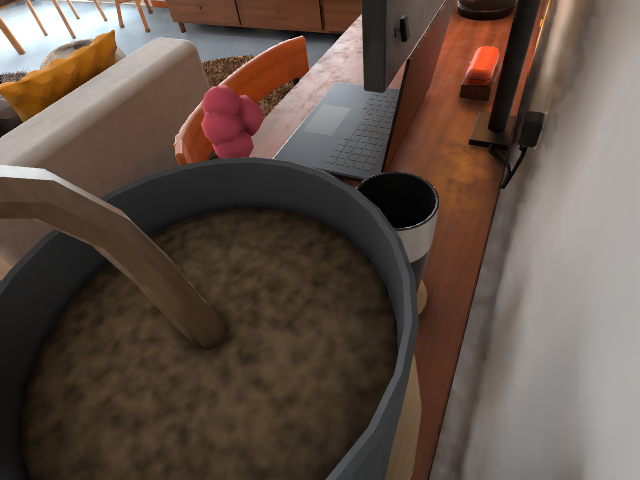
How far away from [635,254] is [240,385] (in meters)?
0.154

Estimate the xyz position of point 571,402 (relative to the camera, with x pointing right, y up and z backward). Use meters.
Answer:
(0.091, -0.059, -0.144)

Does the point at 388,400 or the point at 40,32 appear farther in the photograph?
the point at 40,32

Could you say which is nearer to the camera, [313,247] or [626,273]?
[626,273]

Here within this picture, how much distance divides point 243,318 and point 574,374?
0.467 ft

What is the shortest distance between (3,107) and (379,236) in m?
1.691

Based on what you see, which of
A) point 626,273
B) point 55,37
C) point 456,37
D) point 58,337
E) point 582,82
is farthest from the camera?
point 55,37

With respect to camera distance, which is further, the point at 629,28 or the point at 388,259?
the point at 629,28

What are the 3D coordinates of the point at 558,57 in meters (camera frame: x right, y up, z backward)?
(0.356, 0.272, -0.591)

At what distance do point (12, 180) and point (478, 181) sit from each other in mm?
663

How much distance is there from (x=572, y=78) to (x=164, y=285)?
0.410 meters

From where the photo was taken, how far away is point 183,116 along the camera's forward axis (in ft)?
4.906

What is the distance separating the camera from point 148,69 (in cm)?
132.9

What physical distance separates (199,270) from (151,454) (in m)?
0.092

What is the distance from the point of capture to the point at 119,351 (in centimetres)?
19.2

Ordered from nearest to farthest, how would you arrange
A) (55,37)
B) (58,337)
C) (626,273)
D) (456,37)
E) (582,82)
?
(626,273) < (58,337) < (582,82) < (456,37) < (55,37)

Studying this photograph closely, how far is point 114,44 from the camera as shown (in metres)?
1.381

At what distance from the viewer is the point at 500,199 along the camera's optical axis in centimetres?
131.2

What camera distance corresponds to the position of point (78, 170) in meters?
1.170

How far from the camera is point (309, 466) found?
15.0 cm

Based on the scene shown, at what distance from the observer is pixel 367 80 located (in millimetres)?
432

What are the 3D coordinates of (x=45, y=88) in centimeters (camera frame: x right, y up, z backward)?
(-86.5, 47.7, -124.6)

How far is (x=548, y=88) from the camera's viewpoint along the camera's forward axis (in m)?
0.617
